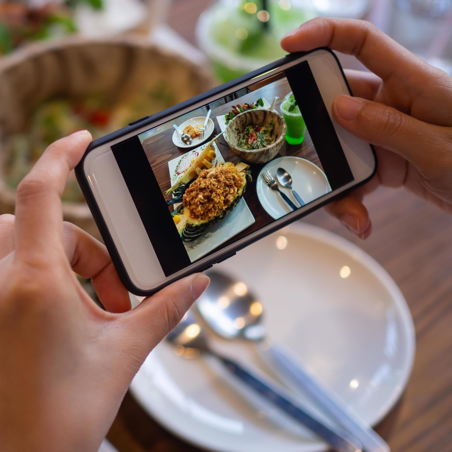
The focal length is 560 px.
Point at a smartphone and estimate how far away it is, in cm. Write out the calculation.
Position in the image: (222, 170)
Edges: (100, 231), (350, 93)
Size in pixels = sqrt((350 - 100)^2 + (231 - 93)^2) = 286 px
Actual size ≈ 14.2 cm
Distance from the camera = focal length * actual size / size in pixels = 560 * 14.2 / 286 = 27.8 cm
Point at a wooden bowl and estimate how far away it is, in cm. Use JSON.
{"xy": [58, 78], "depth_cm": 50.6}
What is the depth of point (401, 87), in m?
0.311
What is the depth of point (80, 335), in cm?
22.5
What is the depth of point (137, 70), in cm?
50.3
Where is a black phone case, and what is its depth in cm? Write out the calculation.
Position in the image: (158, 120)
Edges: (99, 228), (349, 84)
Size in pixels = sqrt((349 - 99)^2 + (228 - 84)^2) = 289 px
Actual size ≈ 13.7 cm
Distance from the camera = focal length * actual size / size in pixels = 560 * 13.7 / 289 = 26.5 cm
